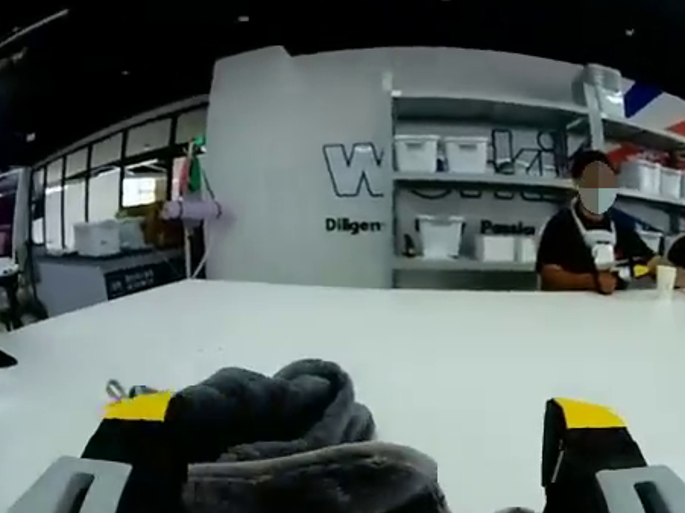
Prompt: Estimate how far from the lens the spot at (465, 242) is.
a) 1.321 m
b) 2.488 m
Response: b

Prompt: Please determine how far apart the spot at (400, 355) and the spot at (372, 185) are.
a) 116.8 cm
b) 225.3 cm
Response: b

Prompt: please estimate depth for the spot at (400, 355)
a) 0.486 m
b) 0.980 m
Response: a

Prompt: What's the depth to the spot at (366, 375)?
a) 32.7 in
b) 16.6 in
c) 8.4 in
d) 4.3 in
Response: b

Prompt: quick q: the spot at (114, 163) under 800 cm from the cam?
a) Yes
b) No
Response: a

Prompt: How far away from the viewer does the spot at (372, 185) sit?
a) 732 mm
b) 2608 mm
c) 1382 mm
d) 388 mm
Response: b

